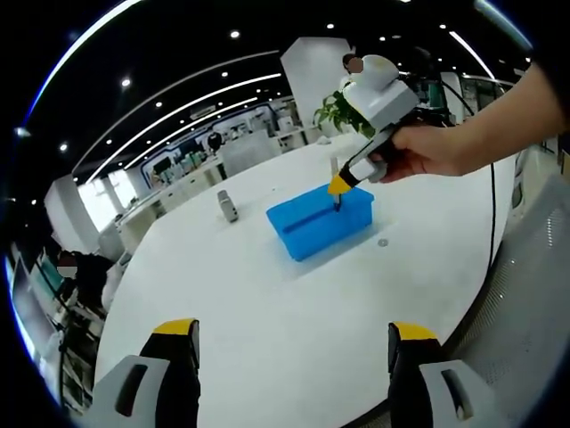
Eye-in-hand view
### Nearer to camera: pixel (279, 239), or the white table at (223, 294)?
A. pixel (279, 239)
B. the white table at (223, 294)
B.

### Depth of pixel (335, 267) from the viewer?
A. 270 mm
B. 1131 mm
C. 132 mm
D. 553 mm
A.

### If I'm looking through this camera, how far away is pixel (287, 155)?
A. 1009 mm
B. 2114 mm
A.

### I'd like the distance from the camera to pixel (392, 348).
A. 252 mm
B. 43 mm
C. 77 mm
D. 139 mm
C.

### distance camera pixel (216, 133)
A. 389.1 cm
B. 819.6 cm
A.

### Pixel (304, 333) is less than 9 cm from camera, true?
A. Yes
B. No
B.

